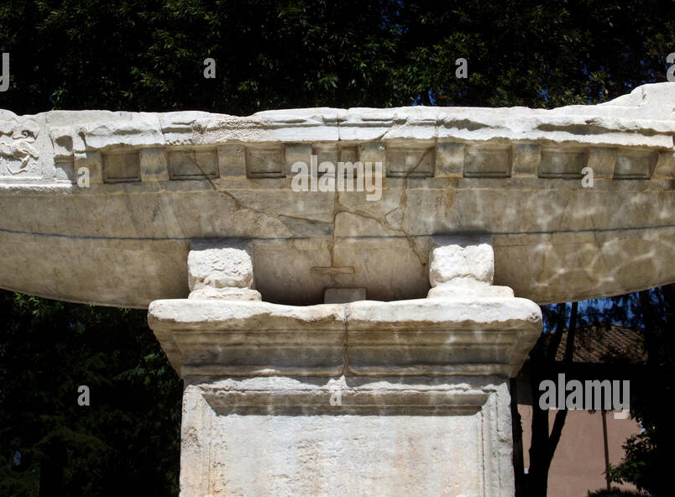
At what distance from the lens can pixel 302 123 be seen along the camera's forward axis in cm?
472

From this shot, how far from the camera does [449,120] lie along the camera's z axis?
4693 millimetres

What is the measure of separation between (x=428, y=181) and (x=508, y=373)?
3.05 feet

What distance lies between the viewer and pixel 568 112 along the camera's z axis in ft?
15.9

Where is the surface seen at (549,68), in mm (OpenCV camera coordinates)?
(2507, -2129, 12594)

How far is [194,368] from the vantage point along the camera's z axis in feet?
15.6

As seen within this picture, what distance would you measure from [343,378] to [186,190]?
1105 mm

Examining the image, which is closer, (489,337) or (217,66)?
(489,337)

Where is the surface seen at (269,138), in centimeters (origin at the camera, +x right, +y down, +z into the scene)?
(-30, -48, 471)

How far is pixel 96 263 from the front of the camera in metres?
5.19

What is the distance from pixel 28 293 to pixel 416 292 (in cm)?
195

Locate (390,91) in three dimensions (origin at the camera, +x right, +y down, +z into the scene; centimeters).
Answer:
(60, -176, 1201)

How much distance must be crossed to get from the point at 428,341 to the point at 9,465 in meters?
13.5

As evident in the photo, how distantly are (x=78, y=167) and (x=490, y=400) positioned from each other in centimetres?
214

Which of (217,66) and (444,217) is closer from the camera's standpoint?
(444,217)

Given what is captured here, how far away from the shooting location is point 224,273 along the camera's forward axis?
4907 millimetres

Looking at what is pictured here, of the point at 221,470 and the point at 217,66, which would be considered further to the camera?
the point at 217,66

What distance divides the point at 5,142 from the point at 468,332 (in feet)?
7.75

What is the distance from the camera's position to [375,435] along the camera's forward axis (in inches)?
184

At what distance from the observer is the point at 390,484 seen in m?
4.60

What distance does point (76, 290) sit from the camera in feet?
17.6
